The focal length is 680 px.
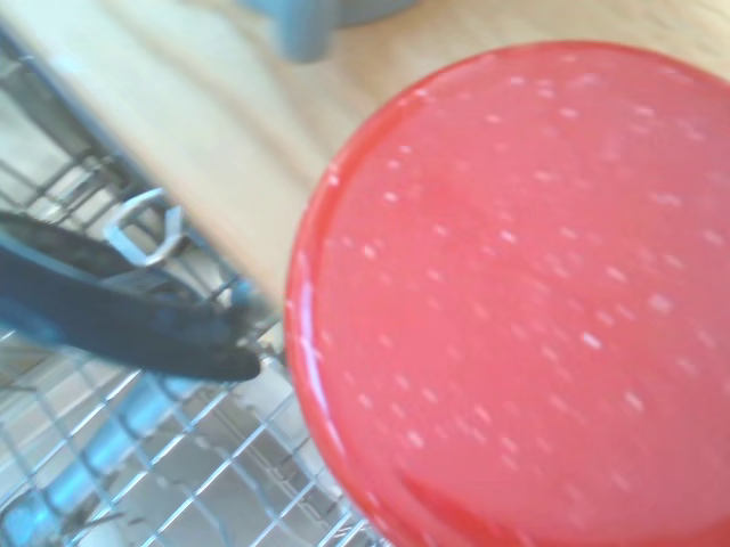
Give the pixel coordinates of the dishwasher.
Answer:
(138, 455)

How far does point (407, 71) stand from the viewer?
0.625 ft

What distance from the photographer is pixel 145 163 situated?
0.181m

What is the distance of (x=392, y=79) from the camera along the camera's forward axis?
0.190m

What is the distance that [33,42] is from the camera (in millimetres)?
188

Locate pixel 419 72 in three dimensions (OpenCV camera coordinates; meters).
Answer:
(0.012, -0.057, 0.190)

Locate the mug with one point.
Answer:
(525, 295)

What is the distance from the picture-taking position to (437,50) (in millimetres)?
193

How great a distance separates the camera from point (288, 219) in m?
0.179

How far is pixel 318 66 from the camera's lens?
19.0 cm

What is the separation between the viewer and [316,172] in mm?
182
